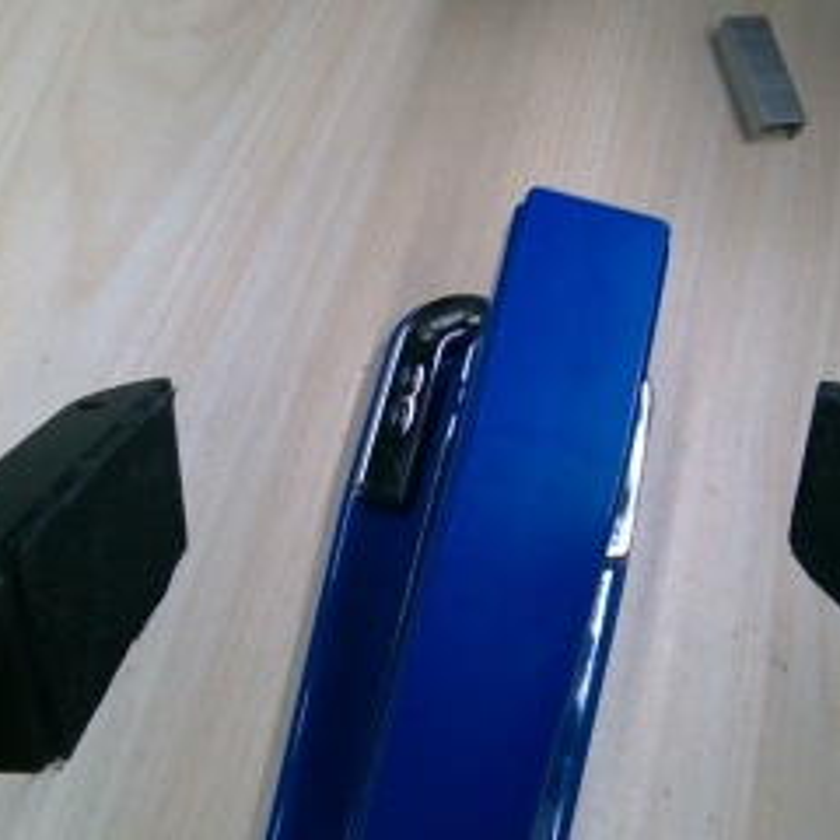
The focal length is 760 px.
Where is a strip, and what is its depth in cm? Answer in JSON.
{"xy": [757, 71], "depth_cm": 19.8}
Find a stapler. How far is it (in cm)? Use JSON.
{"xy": [484, 579], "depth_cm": 10.3}
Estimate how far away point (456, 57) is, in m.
0.199
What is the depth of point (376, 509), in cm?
14.2
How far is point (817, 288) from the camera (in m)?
0.185
